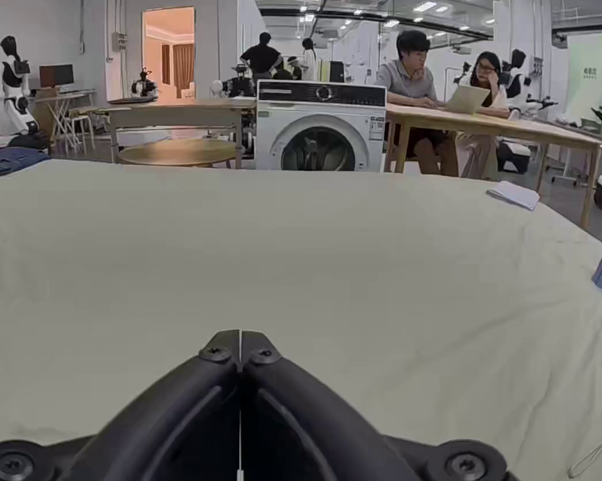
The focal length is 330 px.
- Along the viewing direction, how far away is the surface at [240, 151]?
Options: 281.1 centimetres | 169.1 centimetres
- 169.1 centimetres
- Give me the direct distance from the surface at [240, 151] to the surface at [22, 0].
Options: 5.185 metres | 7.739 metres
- 5.185 metres
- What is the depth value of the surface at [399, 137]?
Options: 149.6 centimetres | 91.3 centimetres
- 149.6 centimetres
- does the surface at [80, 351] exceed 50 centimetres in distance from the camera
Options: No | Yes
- No
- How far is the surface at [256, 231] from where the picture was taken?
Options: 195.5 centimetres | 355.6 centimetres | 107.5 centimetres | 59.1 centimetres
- 59.1 centimetres
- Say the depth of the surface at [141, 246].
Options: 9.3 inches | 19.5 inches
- 19.5 inches
